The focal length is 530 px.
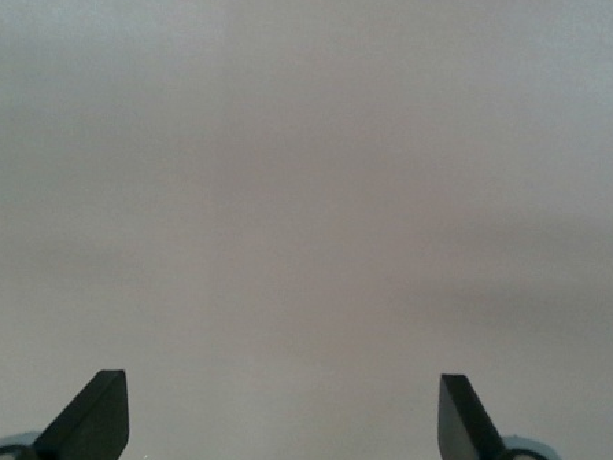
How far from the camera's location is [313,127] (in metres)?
0.574

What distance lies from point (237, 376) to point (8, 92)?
41.8cm

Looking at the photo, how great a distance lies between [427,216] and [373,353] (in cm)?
17.9

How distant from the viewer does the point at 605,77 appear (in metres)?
0.542

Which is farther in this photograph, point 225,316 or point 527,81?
point 225,316

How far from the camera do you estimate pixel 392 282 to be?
618mm

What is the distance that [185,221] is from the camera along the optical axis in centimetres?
61.2

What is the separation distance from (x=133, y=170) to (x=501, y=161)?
409mm

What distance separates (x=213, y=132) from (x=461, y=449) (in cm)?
50.2

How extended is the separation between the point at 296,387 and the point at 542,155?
0.396 m

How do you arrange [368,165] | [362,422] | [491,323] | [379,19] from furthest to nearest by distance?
[362,422] > [491,323] > [368,165] > [379,19]

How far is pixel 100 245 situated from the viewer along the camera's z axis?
626mm

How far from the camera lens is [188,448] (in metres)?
0.695

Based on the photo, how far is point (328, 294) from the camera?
2.057ft

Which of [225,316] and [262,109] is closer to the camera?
[262,109]

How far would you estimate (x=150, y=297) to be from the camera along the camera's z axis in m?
0.641

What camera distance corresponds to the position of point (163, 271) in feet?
2.069

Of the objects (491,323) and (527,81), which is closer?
(527,81)

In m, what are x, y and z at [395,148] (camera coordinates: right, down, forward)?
(0.098, -0.089, 0.575)

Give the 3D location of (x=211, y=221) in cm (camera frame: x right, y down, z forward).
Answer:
(-10.8, -1.0, 61.1)

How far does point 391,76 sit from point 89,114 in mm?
333

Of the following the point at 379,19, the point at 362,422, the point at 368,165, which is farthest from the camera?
the point at 362,422

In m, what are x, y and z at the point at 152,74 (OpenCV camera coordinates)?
(-0.166, -0.168, 0.568)
